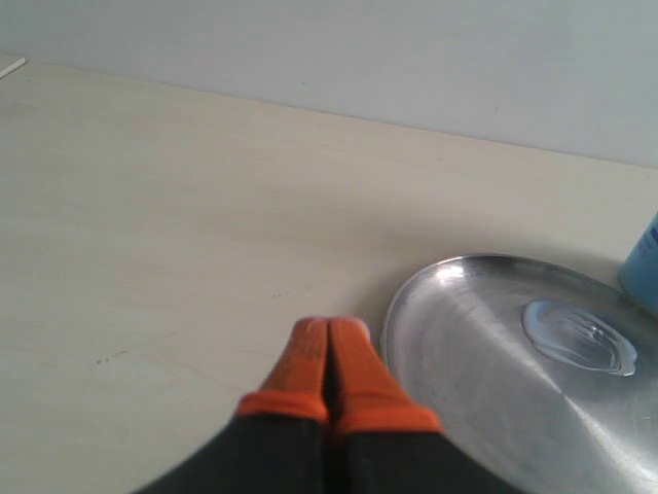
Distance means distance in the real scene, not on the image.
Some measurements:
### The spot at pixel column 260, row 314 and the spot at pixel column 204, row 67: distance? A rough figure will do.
39 cm

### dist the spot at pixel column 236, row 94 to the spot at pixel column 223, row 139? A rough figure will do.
12 cm

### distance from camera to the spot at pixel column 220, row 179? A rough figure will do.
49 cm

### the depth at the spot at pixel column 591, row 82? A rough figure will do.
62 cm

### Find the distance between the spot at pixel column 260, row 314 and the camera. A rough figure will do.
36 cm

